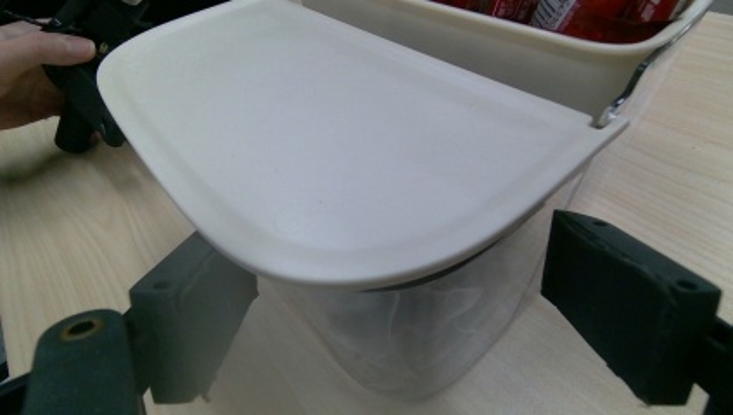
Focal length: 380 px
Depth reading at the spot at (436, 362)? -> approx. 13.5cm
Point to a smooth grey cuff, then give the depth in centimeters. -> The camera can't see the smooth grey cuff from here.
